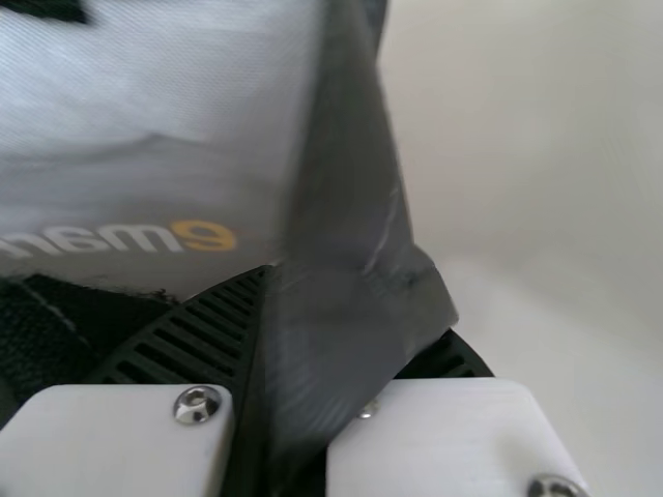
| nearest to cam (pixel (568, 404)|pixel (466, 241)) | pixel (568, 404) |
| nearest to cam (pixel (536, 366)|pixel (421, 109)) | pixel (536, 366) |
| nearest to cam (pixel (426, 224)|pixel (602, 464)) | pixel (602, 464) |
